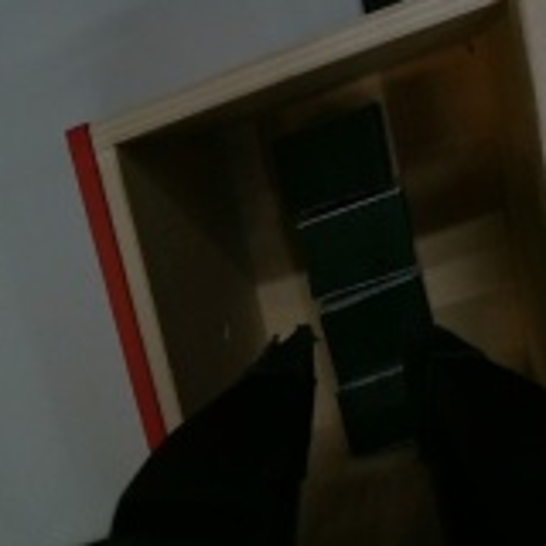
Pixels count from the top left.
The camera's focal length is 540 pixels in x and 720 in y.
The distance from the camera to the open wooden box at pixel (462, 148) is 7 inches.
The distance from the camera to the surface at (107, 145) is 5 inches.
The distance from the camera to the surface at (271, 199) is 8 inches.
The distance from the camera to the surface at (312, 25) is 8 inches.
The distance from the camera to the surface at (15, 455) is 10 inches.
The distance from the camera to the surface at (247, 18) is 8 inches.
Compared with the surface at (295, 18), the surface at (39, 496) is farther from the lens by 2 inches.
